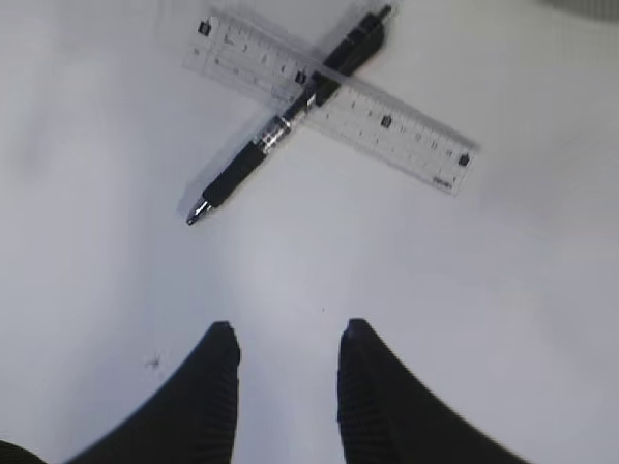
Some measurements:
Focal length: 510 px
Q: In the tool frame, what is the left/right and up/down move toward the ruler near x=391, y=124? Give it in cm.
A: right: 5.9; up: 1.3
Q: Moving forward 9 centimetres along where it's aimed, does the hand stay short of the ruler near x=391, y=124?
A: yes
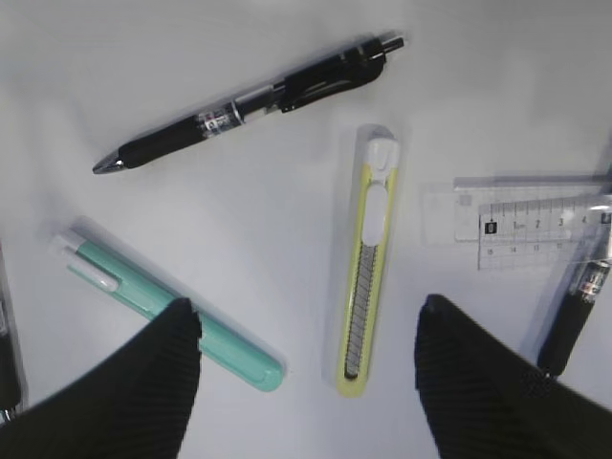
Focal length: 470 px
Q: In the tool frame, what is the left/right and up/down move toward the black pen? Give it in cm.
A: left: 2.0; up: 3.2
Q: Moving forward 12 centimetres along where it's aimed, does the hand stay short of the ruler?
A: no
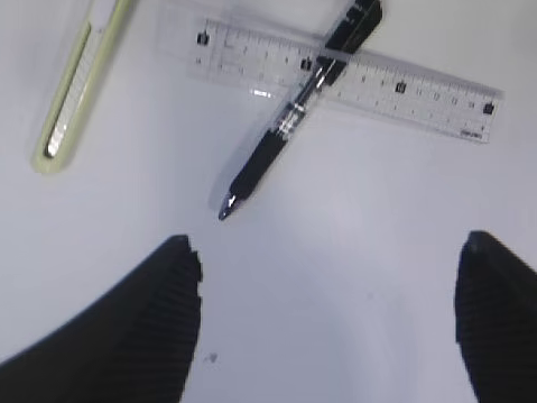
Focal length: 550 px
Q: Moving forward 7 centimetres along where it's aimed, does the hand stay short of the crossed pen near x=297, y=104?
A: yes
